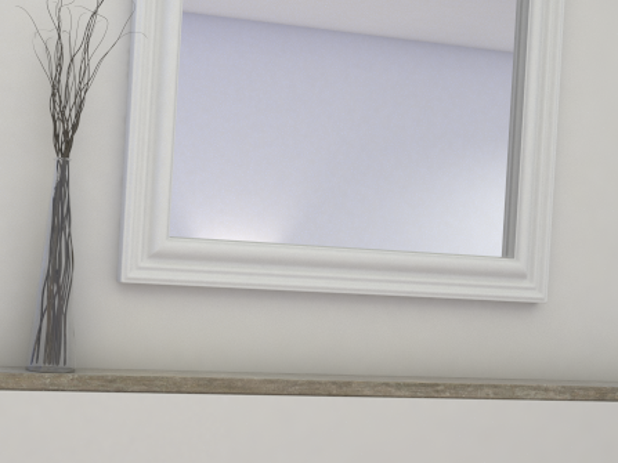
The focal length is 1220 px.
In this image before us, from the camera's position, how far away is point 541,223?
2.37 metres

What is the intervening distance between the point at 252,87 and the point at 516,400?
742mm

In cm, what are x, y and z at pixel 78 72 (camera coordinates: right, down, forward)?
(-39, -27, 203)

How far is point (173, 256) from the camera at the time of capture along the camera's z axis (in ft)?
6.79

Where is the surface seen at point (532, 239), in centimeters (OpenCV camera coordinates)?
(42, 2, 237)

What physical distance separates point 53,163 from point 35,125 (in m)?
0.07

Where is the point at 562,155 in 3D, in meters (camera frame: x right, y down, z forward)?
(0.48, -0.15, 2.42)

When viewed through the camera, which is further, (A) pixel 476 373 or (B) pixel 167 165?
(A) pixel 476 373

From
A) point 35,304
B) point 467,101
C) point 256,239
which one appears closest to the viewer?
point 35,304

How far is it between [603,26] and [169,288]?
3.34 feet

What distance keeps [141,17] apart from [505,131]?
2.43 ft

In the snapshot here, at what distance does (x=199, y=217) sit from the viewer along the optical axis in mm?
2110

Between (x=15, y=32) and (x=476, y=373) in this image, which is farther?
(x=476, y=373)

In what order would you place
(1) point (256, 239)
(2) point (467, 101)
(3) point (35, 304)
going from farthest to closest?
(2) point (467, 101) → (1) point (256, 239) → (3) point (35, 304)

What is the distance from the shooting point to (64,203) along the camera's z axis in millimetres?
1946

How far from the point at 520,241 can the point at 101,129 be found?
0.82 metres

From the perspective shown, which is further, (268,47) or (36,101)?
(268,47)

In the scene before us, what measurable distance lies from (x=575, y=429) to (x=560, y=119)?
59cm

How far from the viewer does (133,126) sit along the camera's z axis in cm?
204

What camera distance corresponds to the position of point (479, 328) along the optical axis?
235 centimetres

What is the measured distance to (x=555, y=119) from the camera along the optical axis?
2.38 m

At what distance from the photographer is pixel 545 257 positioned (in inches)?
93.3

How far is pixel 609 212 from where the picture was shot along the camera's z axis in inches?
97.1
